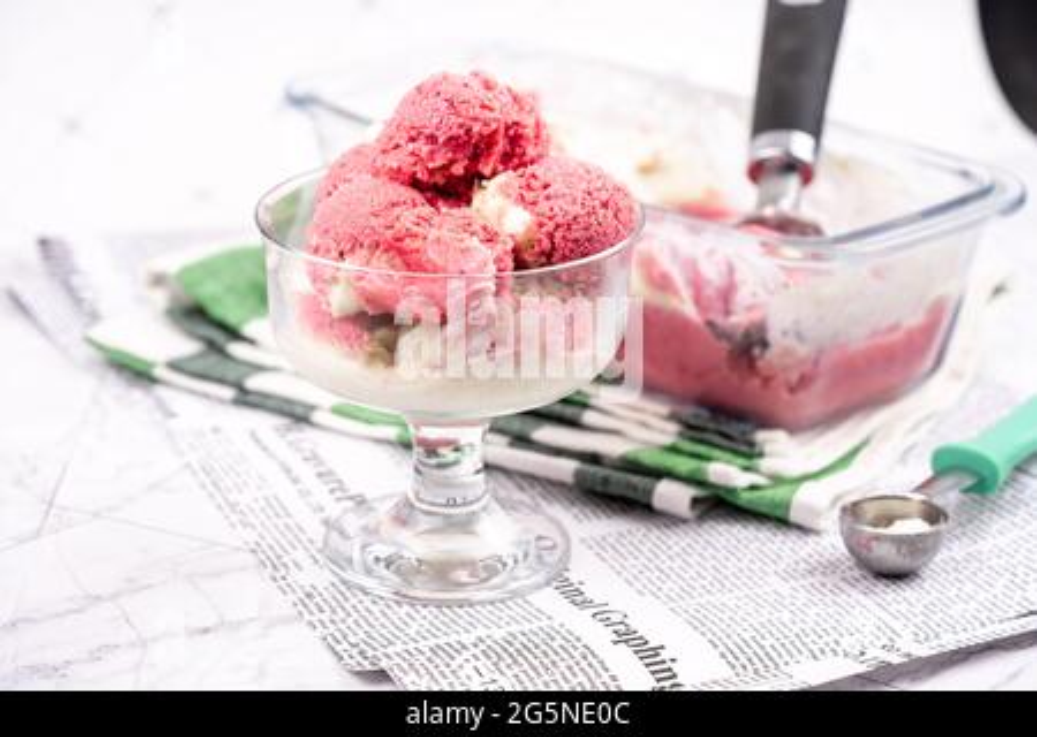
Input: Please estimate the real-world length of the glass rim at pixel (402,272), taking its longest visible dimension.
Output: 0.105 metres.
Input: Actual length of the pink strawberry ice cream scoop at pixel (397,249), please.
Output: 0.052 metres.
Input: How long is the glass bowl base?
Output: 0.068 metres.
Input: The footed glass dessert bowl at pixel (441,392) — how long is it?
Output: 0.122 metres.
